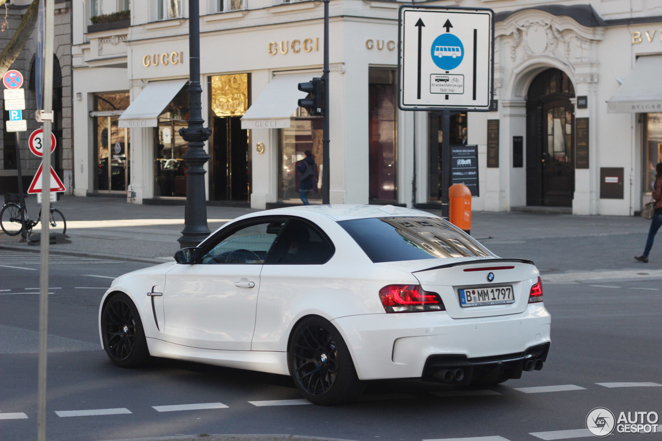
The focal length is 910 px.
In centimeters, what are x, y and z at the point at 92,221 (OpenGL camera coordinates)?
(-671, -3, -2555)

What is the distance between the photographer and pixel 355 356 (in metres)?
5.98

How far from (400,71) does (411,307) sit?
33.3ft

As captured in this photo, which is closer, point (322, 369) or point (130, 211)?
point (322, 369)

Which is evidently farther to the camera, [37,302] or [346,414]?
[37,302]

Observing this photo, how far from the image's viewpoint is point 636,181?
947 inches

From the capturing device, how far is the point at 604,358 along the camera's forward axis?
8.04 metres

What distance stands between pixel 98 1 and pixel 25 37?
13774 millimetres

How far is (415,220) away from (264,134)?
22.3m

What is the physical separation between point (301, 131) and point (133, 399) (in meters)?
22.2

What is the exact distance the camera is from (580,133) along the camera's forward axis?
24859 millimetres

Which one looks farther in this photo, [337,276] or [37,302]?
[37,302]

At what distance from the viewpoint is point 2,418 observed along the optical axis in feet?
19.5

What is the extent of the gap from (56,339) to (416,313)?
4.56 meters

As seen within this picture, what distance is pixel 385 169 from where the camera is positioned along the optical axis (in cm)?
2783

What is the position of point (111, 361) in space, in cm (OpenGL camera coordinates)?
(-193, -124, -798)

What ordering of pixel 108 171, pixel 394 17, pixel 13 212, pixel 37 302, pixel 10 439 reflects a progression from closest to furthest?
pixel 10 439, pixel 37 302, pixel 13 212, pixel 394 17, pixel 108 171

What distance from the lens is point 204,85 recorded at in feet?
101

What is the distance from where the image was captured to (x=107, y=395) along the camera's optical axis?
668cm

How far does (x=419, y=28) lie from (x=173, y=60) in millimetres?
17293

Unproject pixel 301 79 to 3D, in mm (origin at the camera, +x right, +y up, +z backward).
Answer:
(-912, 4331, -27875)

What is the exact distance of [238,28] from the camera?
29.3 meters

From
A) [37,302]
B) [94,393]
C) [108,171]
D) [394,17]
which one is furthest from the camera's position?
[108,171]
